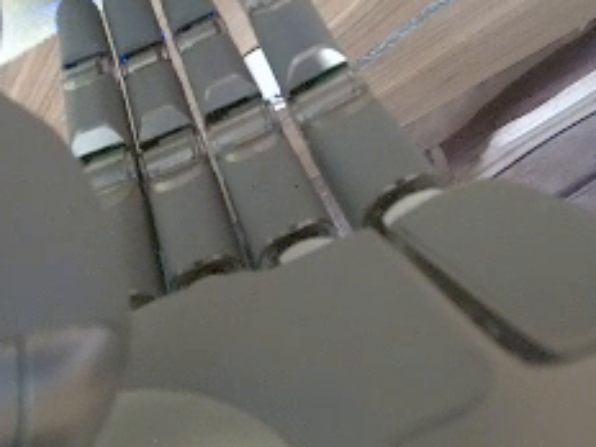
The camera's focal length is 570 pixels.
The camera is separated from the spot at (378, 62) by 43.8 centimetres.
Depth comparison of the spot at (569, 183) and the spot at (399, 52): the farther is the spot at (569, 183).
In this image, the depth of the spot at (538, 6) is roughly 46.5 centimetres.
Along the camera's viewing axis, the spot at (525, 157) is 62.8 centimetres out.
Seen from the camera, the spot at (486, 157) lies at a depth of 63.6 centimetres.
